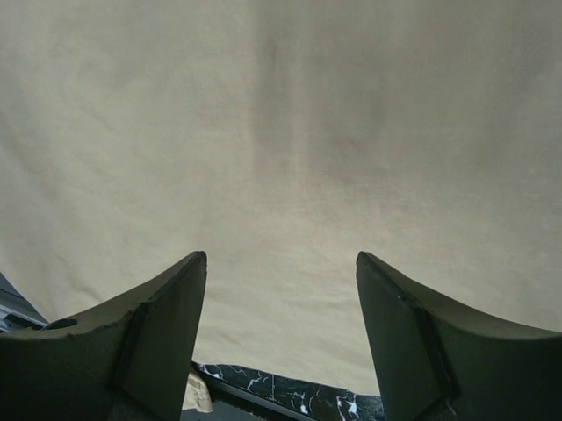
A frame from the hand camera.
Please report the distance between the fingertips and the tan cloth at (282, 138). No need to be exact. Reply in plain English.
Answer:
The Euclidean distance from the gripper fingertips to the tan cloth at (282, 138) is 3 in.
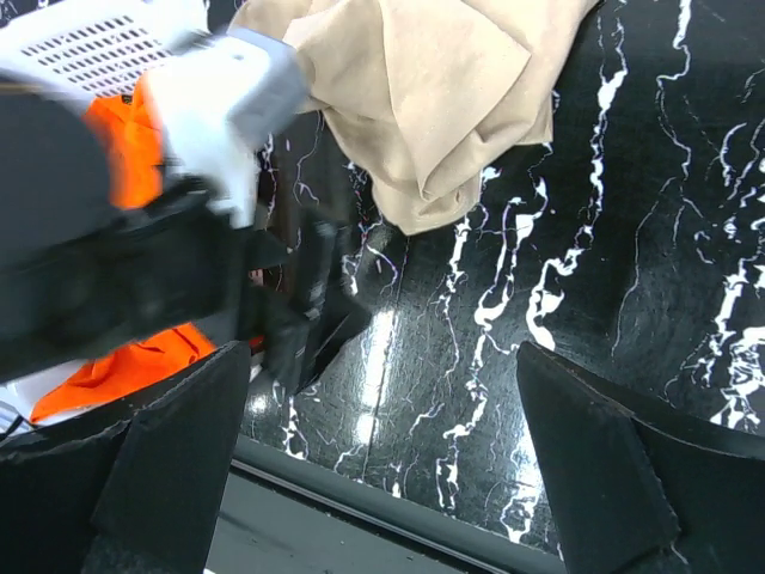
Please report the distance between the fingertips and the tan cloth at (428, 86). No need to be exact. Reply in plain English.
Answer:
The Euclidean distance from the gripper fingertips to the tan cloth at (428, 86) is 9 in.
